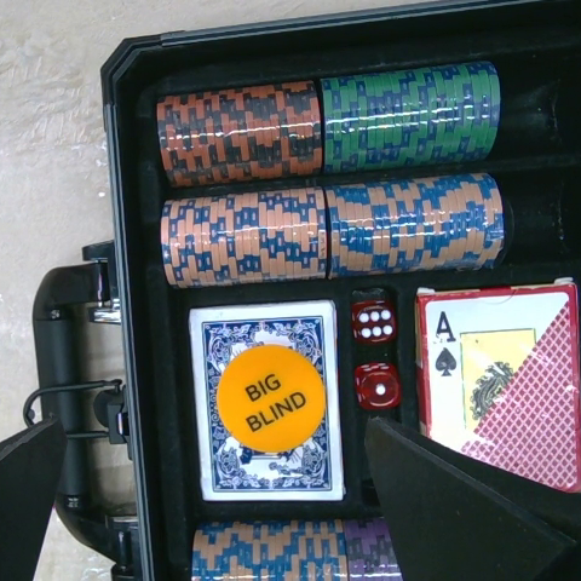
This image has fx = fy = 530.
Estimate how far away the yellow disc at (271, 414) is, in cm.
23.8
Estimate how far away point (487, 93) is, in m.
0.202
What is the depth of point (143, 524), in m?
0.223
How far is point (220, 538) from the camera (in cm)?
23.6
